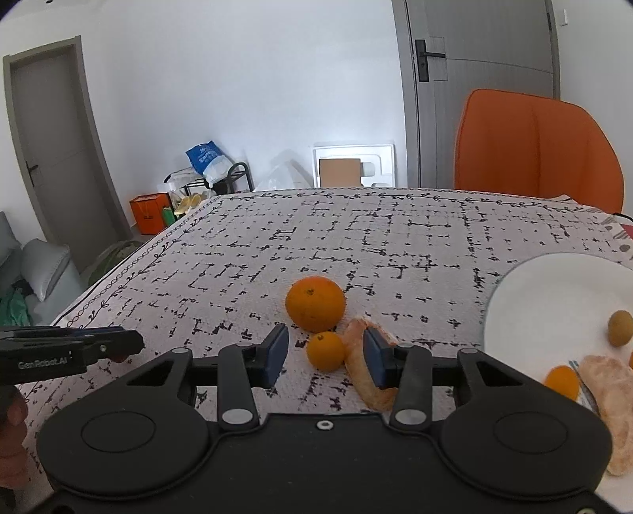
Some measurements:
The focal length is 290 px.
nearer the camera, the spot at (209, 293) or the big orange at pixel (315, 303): big orange at pixel (315, 303)
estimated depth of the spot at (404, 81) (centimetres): 127.1
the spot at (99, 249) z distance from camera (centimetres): 209.6
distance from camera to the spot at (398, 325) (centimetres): 20.5
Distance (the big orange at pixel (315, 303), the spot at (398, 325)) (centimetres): 6.2
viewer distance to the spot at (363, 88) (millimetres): 1367
